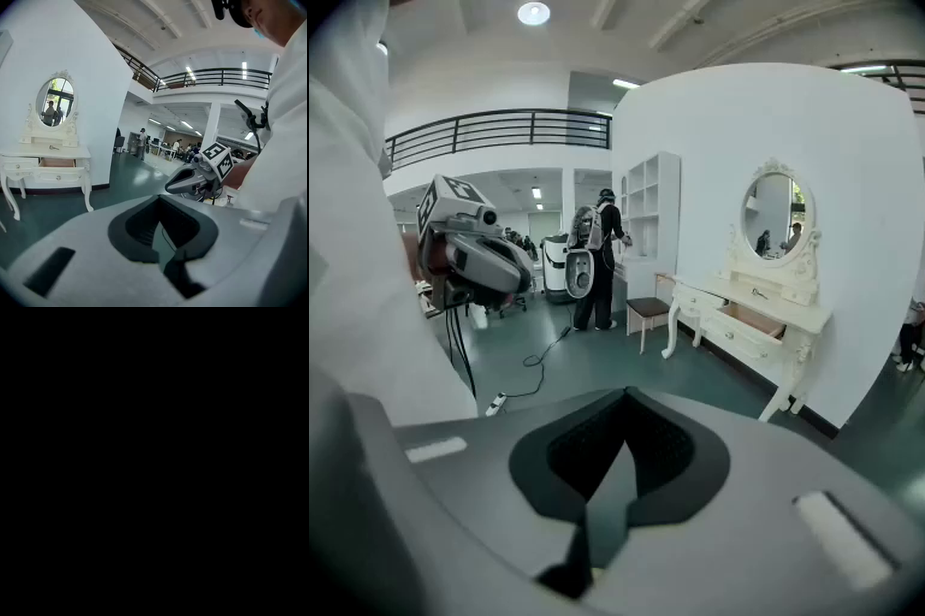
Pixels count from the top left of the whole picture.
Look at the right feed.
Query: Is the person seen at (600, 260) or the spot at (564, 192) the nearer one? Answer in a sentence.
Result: Looking at the person seen at (600, 260) and the spot at (564, 192), the camera sits closer to the person seen at (600, 260).
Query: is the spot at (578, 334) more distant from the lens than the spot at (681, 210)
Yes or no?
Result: Yes
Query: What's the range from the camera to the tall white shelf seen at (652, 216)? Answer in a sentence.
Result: The tall white shelf seen at (652, 216) appears at a camera distance of 6.3ft.
